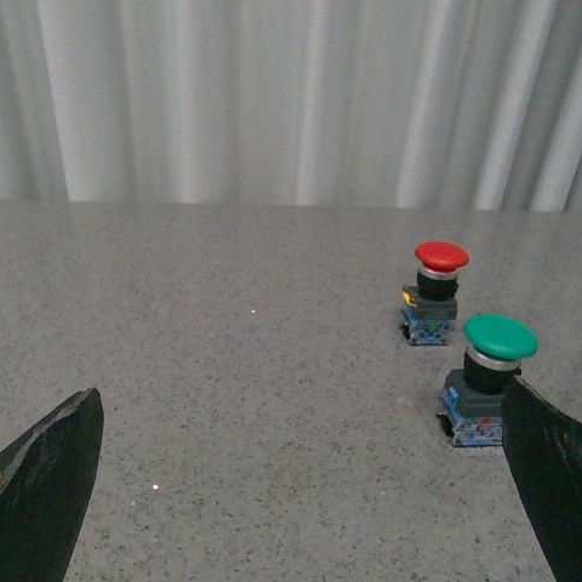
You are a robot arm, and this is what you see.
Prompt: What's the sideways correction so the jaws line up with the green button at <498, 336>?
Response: 13.1 centimeters right.

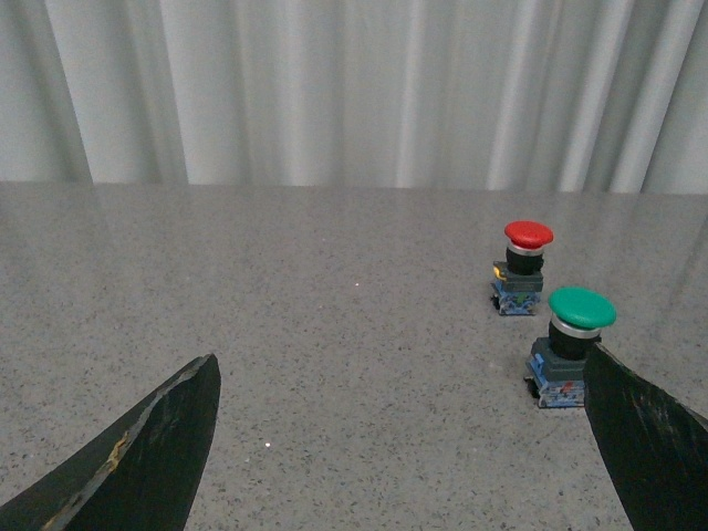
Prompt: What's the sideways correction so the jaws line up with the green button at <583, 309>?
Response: 13.1 centimeters right.

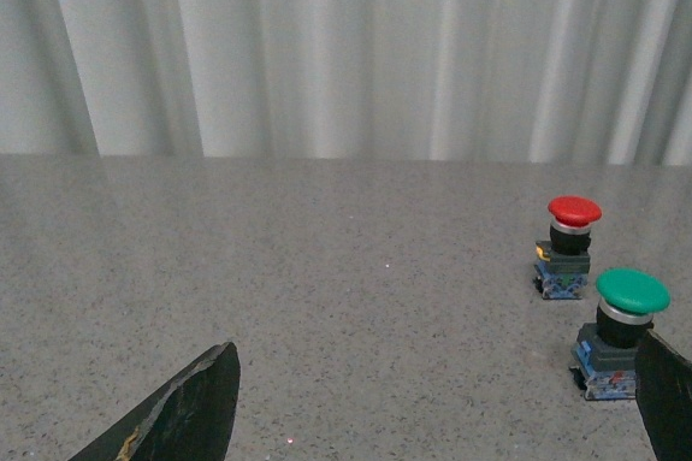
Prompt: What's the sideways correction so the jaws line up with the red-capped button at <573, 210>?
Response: 13.1 centimeters right.

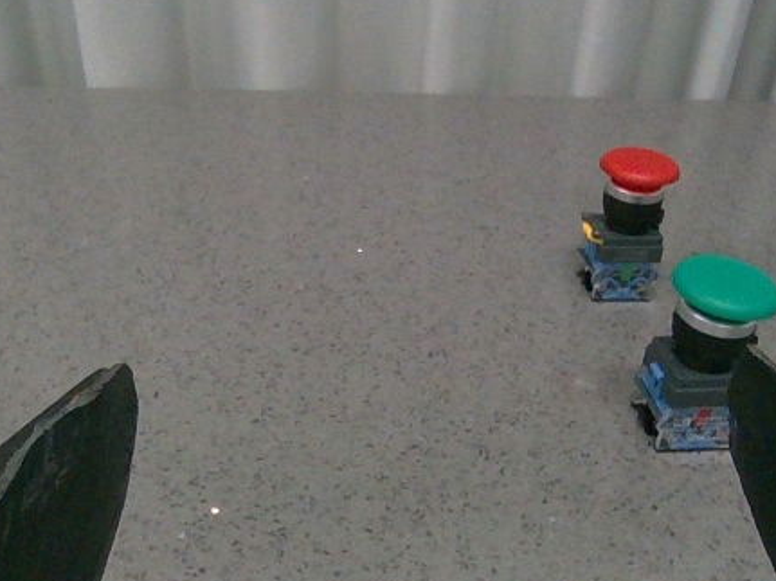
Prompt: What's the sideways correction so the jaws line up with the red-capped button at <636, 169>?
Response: 13.1 centimeters right.

